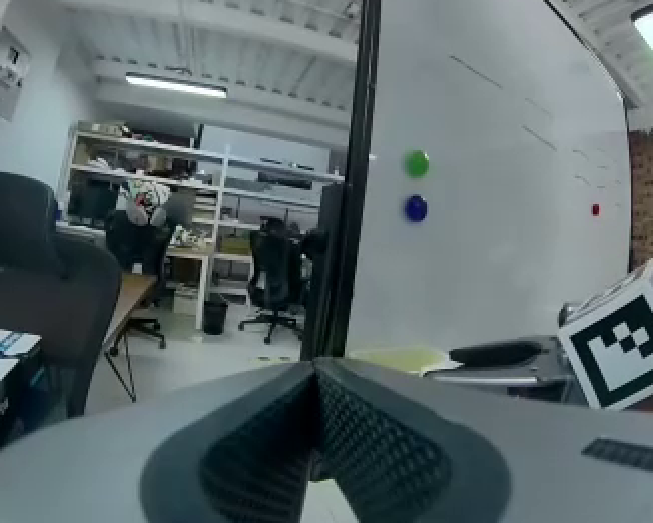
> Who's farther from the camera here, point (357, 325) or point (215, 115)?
point (215, 115)
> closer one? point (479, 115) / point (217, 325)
point (479, 115)
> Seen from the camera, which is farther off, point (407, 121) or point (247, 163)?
point (247, 163)
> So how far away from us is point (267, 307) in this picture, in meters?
3.11
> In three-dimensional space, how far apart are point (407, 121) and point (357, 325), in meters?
0.24
